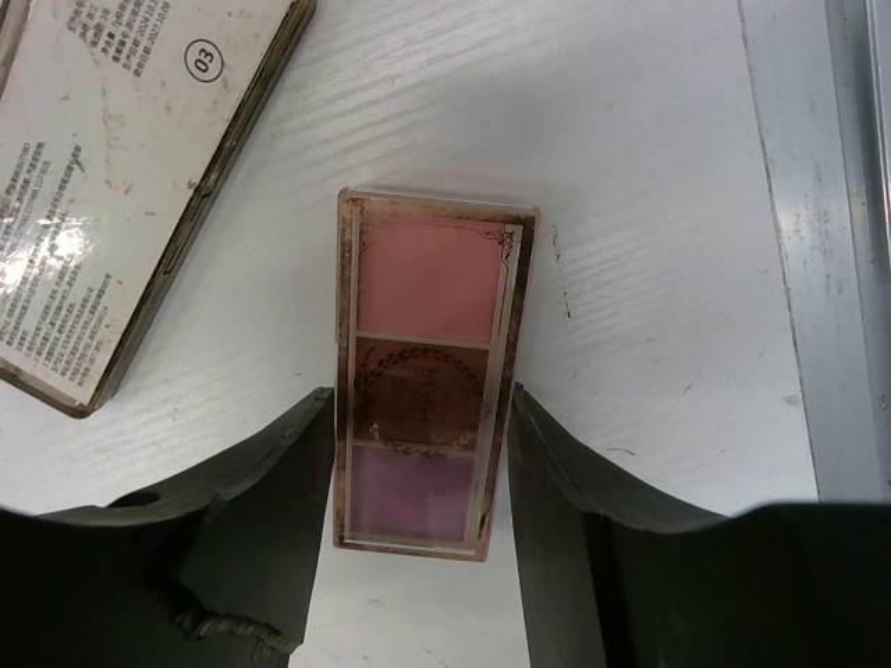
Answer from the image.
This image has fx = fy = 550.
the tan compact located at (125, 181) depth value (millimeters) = 126
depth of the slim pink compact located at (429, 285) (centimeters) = 13.4
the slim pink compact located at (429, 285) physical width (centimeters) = 4.6
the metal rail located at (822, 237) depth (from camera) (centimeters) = 14.3
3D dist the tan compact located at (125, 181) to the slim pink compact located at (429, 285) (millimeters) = 75
